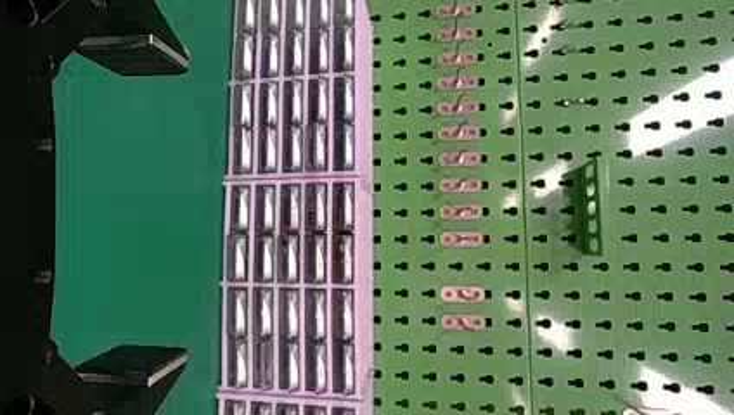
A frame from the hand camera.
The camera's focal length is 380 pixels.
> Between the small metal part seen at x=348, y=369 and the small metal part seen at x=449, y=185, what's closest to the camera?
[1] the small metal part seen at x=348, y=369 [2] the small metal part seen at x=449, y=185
1
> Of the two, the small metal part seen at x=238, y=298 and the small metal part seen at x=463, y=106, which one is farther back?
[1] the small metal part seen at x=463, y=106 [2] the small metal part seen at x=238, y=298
1
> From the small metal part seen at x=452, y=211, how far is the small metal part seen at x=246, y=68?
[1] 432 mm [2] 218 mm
1
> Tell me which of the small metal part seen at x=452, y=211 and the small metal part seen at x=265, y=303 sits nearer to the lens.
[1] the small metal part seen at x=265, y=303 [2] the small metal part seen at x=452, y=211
1
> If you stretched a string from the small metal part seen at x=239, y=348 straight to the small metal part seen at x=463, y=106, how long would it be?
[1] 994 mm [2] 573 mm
2
